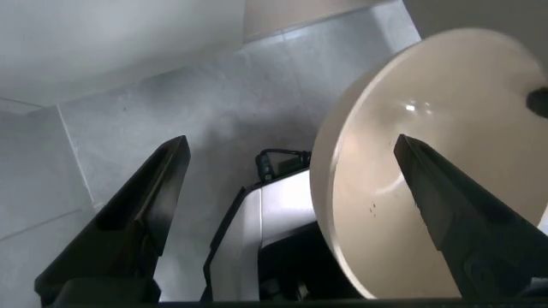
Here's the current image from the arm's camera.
Comparing how far pixel (55, 112) and pixel (300, 171) are from the camera, the nearer is pixel (300, 171).
Along the camera's viewing axis, pixel (259, 114) is 67.8 centimeters out.
In camera coordinates, pixel (178, 77) has a depth of 64.7 centimeters.
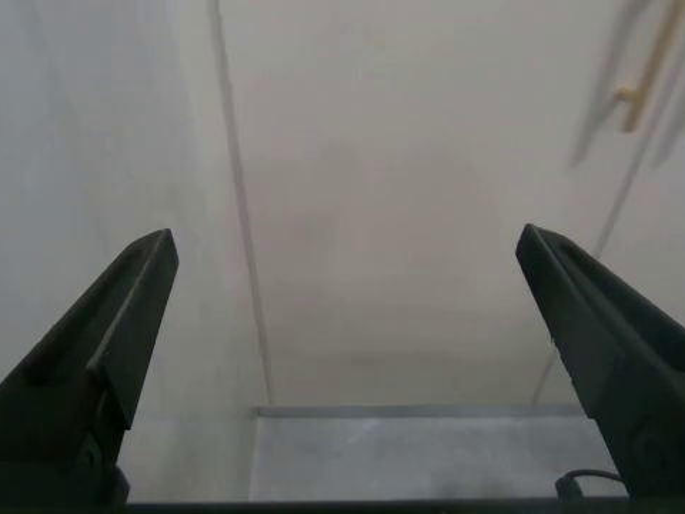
Comparing how far pixel (381, 344) and pixel (196, 230) are from the camera, the nearer is pixel (196, 230).
Along the camera's viewing axis, pixel (366, 47) is 38.7 centimeters out.
In camera coordinates, pixel (249, 126) has a depth of 42.9 centimeters.
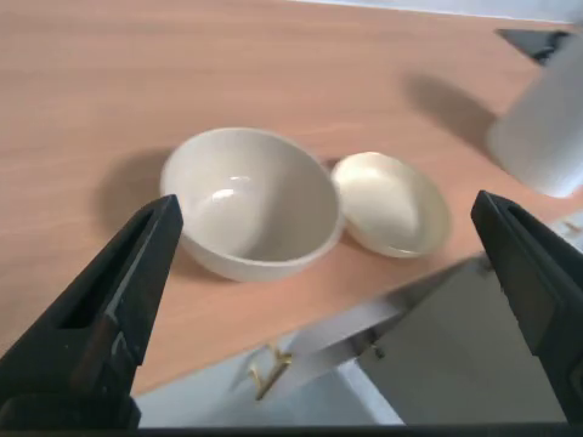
Comparing how far pixel (102, 54) and pixel (357, 236) are from the camera, the nearer is pixel (357, 236).
Along the camera's viewing axis, pixel (68, 222) is 32.0 centimeters out.
In camera coordinates, pixel (548, 204) has a depth of 56.2 centimeters.
